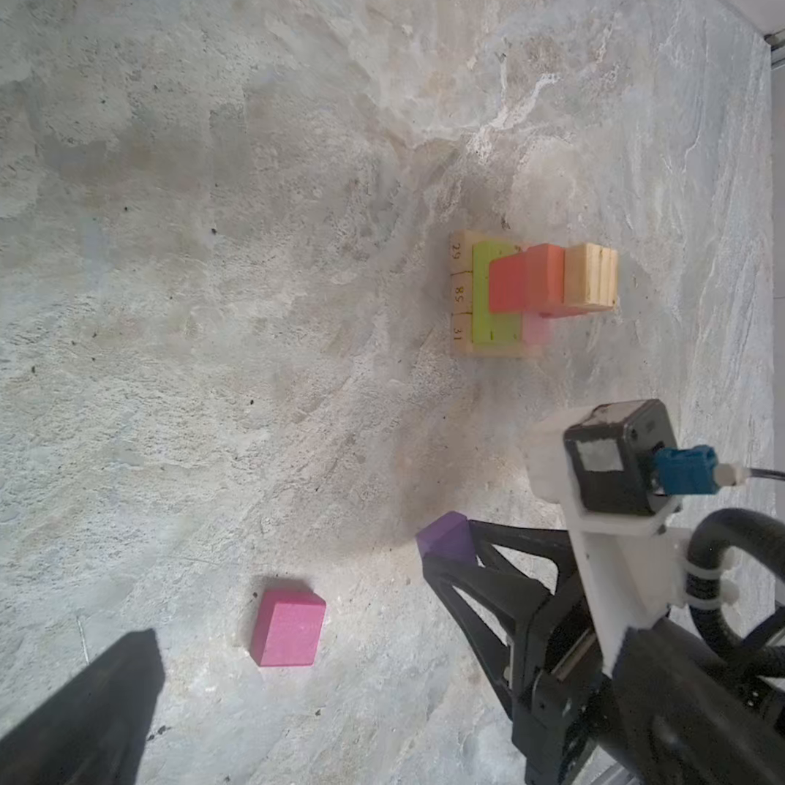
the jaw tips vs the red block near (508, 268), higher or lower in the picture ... lower
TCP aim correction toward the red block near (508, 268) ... 7.5 centimetres to the right; 1.0 centimetres up
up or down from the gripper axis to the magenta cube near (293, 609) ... down
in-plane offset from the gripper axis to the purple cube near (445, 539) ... 3.5 centimetres to the right; 11.8 centimetres down
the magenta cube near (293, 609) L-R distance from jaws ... 4.5 centimetres to the left
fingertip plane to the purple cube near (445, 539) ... 15.1 centimetres
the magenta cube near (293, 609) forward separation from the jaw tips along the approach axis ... 11.0 centimetres
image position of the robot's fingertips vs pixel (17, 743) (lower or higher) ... higher
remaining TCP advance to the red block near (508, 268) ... 22.6 centimetres
